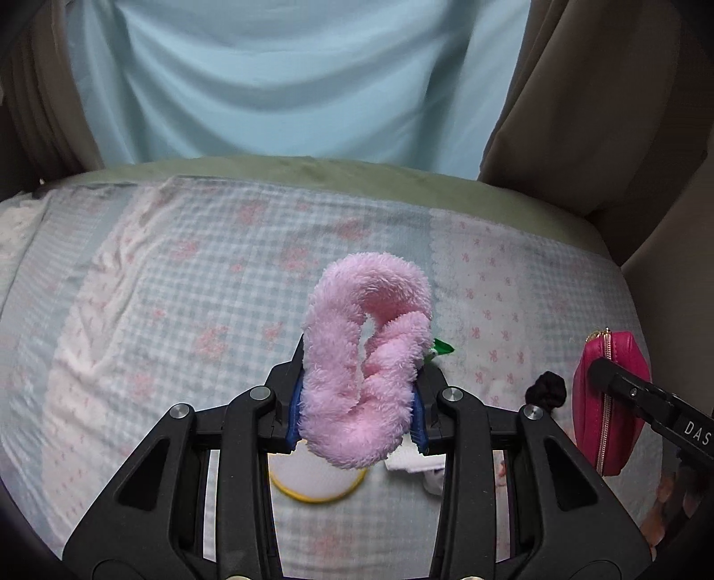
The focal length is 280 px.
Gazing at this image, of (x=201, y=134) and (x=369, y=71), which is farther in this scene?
(x=201, y=134)

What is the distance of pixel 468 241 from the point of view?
1.348ft

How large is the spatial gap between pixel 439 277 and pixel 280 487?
327 millimetres

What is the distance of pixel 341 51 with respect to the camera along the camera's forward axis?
0.476m

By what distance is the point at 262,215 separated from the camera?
0.396 m

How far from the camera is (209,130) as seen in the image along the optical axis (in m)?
0.634

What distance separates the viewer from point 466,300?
0.358 meters

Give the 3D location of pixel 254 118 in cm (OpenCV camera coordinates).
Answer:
(-27.7, -41.6, 61.6)

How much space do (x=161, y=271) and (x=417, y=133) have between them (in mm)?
662

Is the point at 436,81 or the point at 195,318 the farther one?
the point at 436,81

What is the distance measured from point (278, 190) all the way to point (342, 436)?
41.7 centimetres

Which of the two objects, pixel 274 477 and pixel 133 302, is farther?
pixel 133 302

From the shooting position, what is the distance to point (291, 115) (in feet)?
2.019

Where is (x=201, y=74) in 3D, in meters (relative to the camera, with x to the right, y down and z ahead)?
(-0.406, -0.516, 0.488)

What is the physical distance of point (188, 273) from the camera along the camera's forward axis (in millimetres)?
335

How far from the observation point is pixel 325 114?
619mm

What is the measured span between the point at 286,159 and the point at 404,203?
0.247 m
